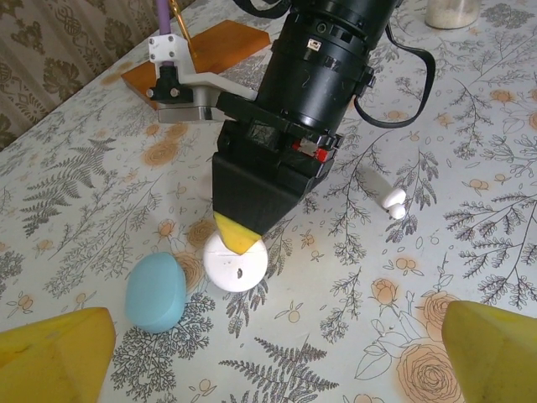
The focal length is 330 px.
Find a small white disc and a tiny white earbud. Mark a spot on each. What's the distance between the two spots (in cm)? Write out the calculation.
Small white disc: pixel (236, 273), depth ~ 24.1 cm
Tiny white earbud: pixel (398, 211), depth ~ 25.9 cm
Gap in the image plane ~ 13.4 cm
Depth gap = 25.9 - 24.1 = 1.8 cm
Total distance = sqrt(gap in the image plane**2 + depth gap**2) = sqrt(13.4**2 + 1.8**2) = 13.5 cm
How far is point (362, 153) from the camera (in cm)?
31.8
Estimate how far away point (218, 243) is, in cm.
25.4
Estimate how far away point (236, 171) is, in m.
0.19
